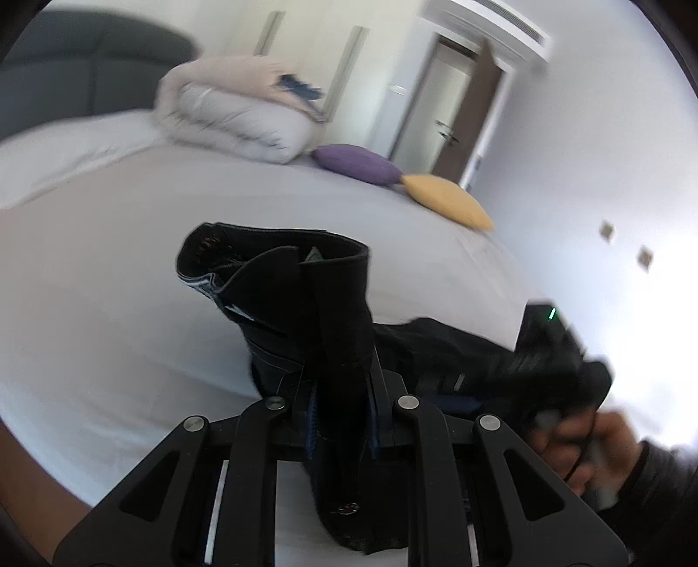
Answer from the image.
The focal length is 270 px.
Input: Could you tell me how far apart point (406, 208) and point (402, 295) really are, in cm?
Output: 65.2 cm
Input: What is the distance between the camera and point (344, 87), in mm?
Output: 2154 mm
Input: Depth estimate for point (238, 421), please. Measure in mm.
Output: 72 mm
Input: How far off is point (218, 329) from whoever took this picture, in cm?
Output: 29.8 cm
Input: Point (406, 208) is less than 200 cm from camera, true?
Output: Yes
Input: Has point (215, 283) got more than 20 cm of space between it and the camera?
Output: No
